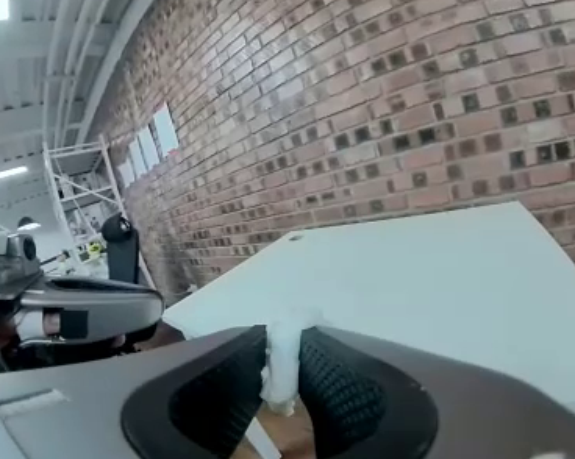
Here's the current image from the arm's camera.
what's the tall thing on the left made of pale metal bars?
It's a metal frame that looks like scaffolding or a rack.
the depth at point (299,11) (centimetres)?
63.6 cm.
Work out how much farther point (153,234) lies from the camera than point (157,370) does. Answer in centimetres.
179.6 cm.
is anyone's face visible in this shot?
No, no face visible.
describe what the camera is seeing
A gripper with dark fingertips holds something white and crumpled near a white tabletop, with a brick wall behind and a metal frame off to the left.
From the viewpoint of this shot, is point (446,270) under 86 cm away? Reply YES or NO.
YES.
